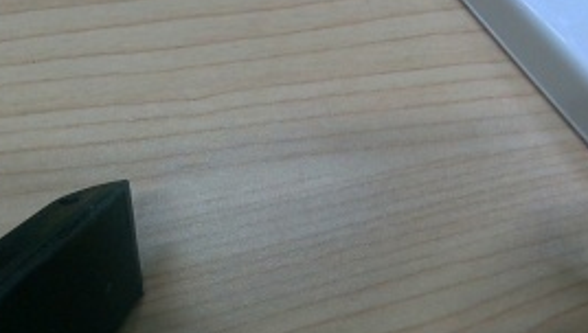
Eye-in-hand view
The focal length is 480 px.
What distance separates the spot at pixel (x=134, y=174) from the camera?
11.2 cm.
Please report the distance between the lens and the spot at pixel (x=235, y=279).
9.9 cm.
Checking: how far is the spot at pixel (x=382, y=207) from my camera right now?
10.5 cm.
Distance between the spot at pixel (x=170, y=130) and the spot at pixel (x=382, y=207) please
5.4 cm.
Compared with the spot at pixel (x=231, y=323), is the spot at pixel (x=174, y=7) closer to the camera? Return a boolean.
False
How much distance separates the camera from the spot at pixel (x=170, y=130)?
11.6 cm.
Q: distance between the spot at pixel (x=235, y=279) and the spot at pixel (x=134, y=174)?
3.5 cm.
